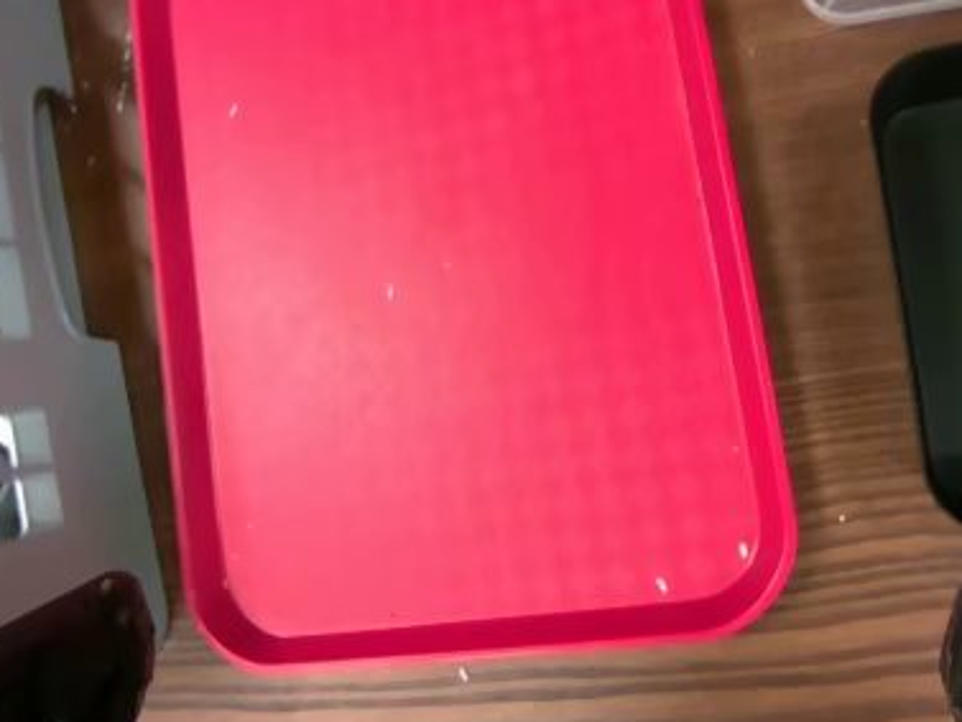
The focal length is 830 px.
Prompt: Gripper needs to go left or right to reach the red tray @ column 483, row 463?
Response: left

Prompt: find the forward offset of the red tray from the fingertips along the approach axis
Response: approx. 25.8cm

